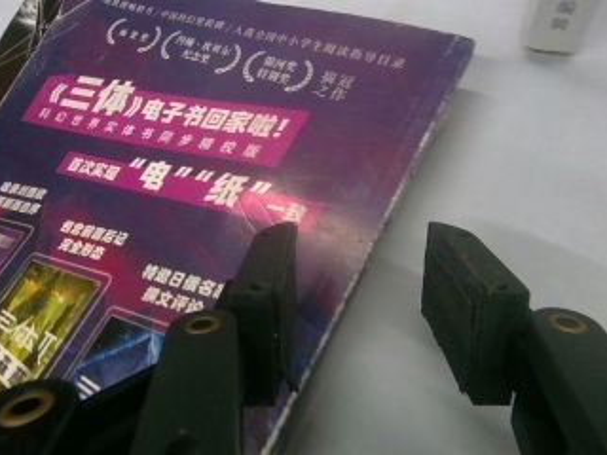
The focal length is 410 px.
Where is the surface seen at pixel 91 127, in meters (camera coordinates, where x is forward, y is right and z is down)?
(0.170, -0.085, -0.040)

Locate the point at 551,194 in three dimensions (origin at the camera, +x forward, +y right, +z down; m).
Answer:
(0.122, 0.075, -0.010)

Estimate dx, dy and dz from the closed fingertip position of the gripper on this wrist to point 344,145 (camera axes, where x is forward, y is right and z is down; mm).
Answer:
(6, -3, -30)

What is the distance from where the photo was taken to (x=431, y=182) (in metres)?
0.14

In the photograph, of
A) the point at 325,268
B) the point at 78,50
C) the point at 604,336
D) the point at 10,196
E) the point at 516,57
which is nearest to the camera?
the point at 604,336

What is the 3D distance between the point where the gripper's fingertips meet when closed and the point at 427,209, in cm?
3.5

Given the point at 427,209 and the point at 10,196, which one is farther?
the point at 10,196

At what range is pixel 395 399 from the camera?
0.371 ft

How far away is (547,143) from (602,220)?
3.0 centimetres

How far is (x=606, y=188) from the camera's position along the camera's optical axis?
0.12 metres

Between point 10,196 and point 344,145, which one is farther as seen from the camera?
point 10,196

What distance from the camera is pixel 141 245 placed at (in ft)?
0.41

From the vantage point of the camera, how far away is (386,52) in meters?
0.14

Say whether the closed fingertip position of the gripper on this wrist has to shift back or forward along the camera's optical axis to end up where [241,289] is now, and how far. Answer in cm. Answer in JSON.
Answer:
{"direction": "back", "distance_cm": 3.8}

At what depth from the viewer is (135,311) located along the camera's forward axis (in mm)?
108

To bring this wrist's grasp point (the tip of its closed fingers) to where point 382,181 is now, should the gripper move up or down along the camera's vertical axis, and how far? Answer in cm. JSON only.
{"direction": "up", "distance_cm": 1.9}

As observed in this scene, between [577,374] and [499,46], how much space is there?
134mm

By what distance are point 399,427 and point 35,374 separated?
0.317 ft

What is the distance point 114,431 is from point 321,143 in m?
0.09

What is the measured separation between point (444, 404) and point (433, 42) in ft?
0.37

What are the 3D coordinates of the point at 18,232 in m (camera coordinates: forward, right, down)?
(0.156, -0.105, 0.002)

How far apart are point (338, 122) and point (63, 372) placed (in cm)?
10.0

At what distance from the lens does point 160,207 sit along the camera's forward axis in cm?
13.2

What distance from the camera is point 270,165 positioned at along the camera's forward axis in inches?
4.89

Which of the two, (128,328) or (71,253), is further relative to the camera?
(71,253)

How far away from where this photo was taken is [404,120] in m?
0.12

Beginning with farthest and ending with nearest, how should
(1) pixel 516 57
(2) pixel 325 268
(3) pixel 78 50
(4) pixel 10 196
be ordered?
(3) pixel 78 50
(4) pixel 10 196
(1) pixel 516 57
(2) pixel 325 268
